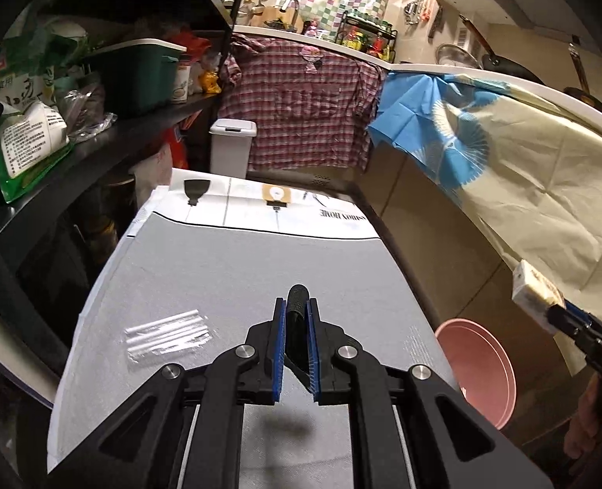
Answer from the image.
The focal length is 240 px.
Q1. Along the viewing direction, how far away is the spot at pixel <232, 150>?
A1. 91.3 cm

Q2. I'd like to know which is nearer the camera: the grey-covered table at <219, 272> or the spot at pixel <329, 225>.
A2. The grey-covered table at <219, 272>

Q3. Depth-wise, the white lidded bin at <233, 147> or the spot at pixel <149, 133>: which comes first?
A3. The spot at pixel <149, 133>

